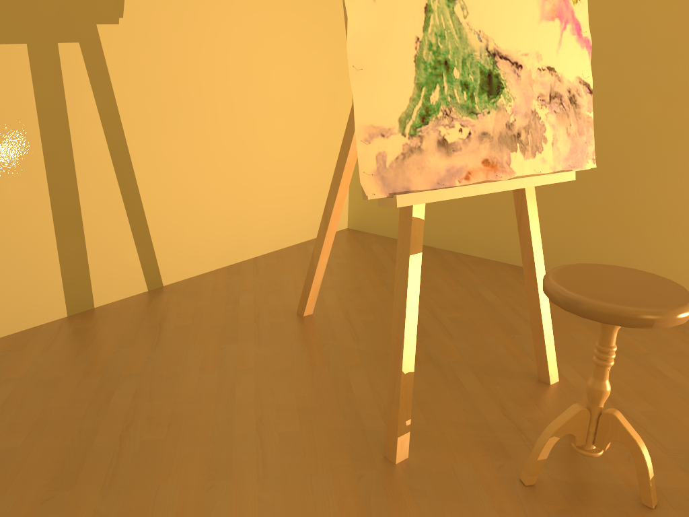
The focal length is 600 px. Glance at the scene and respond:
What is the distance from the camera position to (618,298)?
56.6 inches

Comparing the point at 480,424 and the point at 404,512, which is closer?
the point at 404,512

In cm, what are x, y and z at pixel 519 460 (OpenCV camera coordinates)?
(49, 57, 168)

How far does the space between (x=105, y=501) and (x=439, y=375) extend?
3.79ft

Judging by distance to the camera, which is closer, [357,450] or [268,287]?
[357,450]

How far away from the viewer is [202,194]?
2.96m

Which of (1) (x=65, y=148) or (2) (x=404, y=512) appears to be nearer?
(2) (x=404, y=512)

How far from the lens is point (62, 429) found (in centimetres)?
174

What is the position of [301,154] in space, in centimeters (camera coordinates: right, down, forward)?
(-25, -61, 350)

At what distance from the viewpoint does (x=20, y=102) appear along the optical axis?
2175mm

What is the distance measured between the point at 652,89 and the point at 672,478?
1.89 metres

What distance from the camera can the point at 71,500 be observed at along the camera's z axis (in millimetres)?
1464

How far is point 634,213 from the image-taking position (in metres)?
2.95

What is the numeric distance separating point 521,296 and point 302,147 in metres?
1.51

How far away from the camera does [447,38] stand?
157 centimetres

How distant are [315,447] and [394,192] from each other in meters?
0.77

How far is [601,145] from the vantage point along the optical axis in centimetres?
298

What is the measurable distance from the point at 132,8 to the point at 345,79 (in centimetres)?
152

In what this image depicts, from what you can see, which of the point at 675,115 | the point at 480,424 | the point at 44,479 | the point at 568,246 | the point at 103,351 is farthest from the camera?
the point at 568,246

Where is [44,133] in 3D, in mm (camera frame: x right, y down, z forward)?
(-1141, -474, 2267)

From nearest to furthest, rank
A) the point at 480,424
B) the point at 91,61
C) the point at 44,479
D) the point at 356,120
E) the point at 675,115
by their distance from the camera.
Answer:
the point at 356,120 < the point at 44,479 < the point at 480,424 < the point at 91,61 < the point at 675,115

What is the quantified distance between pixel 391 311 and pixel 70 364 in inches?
52.0

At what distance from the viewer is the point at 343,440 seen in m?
1.74
